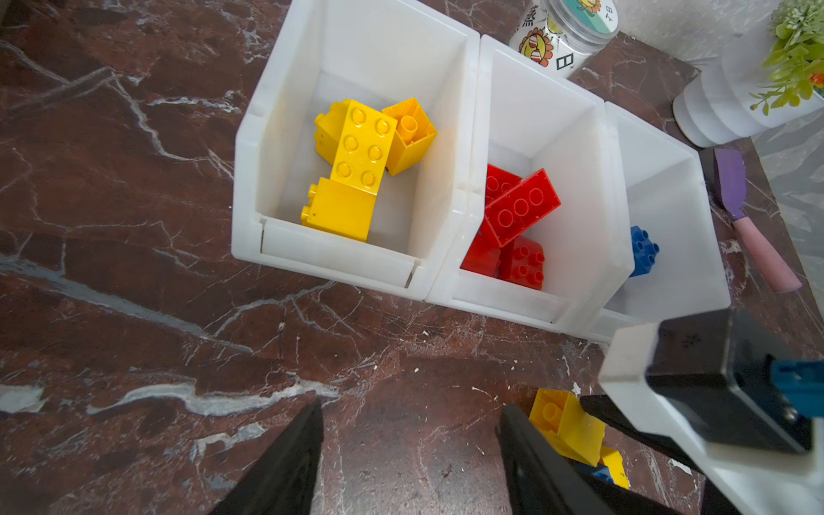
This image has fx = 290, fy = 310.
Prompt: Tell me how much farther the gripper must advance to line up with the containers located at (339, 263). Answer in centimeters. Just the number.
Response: 9.2

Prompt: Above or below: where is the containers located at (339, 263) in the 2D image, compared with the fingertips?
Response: above

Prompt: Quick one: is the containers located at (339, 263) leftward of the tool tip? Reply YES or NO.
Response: YES

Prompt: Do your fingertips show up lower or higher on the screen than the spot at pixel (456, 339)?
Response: lower

